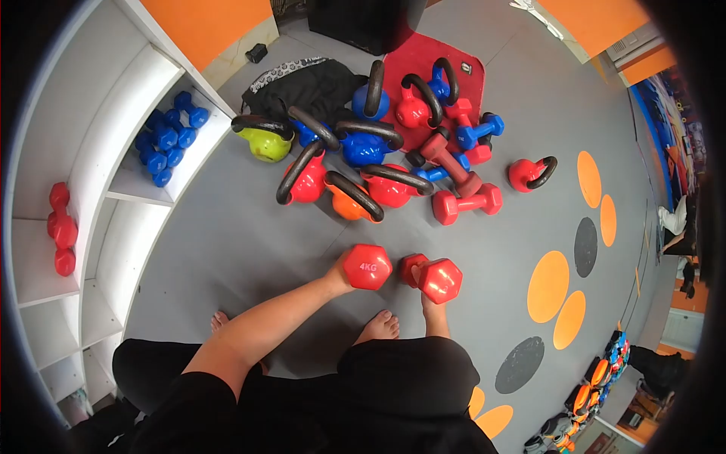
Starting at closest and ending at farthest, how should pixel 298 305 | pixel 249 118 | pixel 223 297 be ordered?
pixel 298 305 → pixel 249 118 → pixel 223 297

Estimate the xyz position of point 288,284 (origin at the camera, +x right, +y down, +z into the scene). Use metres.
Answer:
(-0.199, 0.154, 0.611)

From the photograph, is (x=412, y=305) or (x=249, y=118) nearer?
(x=249, y=118)

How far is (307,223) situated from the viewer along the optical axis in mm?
609

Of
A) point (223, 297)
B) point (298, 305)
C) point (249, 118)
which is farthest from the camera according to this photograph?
point (223, 297)

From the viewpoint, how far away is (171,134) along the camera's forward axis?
0.480m

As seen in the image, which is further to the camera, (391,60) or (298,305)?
(391,60)

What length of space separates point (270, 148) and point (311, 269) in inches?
13.41

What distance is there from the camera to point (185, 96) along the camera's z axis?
1.806ft

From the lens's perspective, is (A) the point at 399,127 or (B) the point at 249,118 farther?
(A) the point at 399,127

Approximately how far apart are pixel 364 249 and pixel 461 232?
390mm

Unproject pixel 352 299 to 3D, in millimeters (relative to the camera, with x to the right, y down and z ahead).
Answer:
(-20, 194, 617)

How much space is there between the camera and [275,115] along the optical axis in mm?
549

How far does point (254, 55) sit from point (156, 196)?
0.578m

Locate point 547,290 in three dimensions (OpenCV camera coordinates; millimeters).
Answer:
(725, 239, 658)

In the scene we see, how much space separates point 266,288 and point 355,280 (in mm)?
319

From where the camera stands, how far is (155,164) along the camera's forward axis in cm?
46.9

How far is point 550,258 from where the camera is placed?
62.8 centimetres

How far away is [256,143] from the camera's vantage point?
52.3 cm

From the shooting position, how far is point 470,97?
0.673 meters

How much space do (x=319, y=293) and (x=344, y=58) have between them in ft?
2.387

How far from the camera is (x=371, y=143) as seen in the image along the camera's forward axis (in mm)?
550

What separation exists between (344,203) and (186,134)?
56.3 cm
